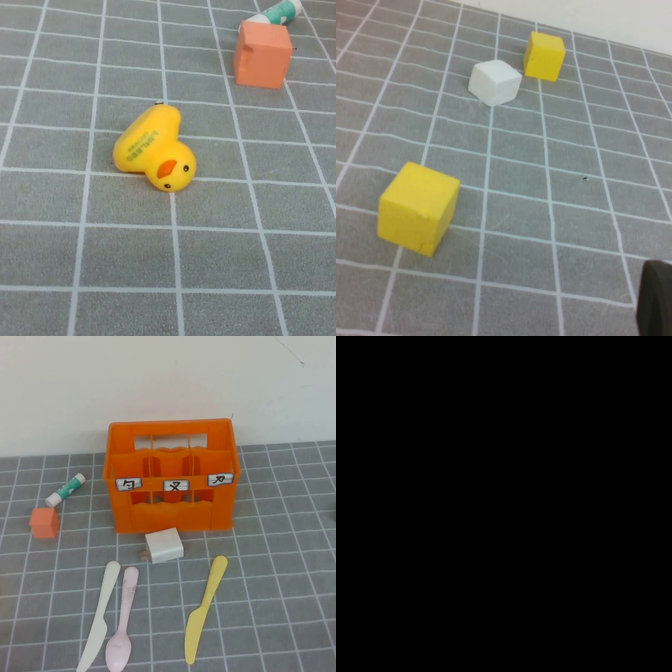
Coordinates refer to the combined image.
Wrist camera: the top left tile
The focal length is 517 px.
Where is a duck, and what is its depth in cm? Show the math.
Location: (154, 152)
Endpoints: (127, 129), (196, 162)
Size in the image = sqrt((196 - 127)^2 + (162 - 129)^2) = 76 px
Actual size: about 4.2 cm
Depth = focal length * actual size / size in the image = 517 * 4.2 / 76 = 28.6 cm
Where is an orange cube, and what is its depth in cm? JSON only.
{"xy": [264, 55], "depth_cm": 37.5}
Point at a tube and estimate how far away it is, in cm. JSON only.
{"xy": [279, 11], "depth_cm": 46.7}
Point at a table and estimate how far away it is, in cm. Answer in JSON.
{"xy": [27, 232], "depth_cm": 25.7}
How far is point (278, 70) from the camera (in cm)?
38.3
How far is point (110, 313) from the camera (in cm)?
23.1
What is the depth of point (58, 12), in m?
0.430
